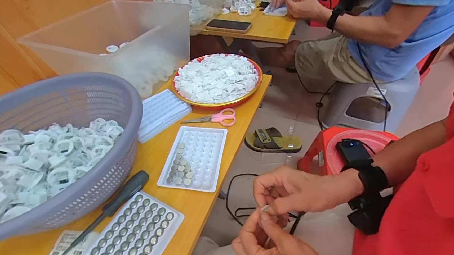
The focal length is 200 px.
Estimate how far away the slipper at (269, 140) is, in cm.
95.3
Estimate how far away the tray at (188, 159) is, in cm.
36.0
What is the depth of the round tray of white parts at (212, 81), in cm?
49.4
